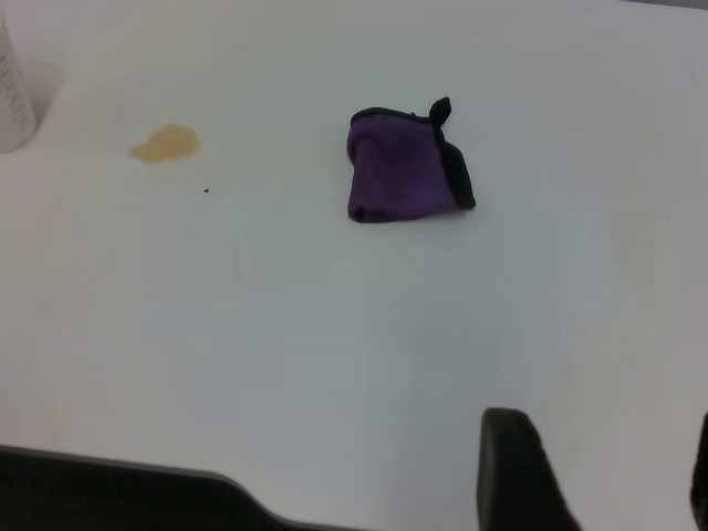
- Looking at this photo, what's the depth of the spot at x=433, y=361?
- 51.8 centimetres
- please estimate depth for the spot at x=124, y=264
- 55.9 centimetres
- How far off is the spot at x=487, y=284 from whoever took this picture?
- 55.5 centimetres
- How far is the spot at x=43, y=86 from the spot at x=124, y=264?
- 23.5 centimetres
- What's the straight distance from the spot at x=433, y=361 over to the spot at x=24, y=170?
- 40.0 centimetres
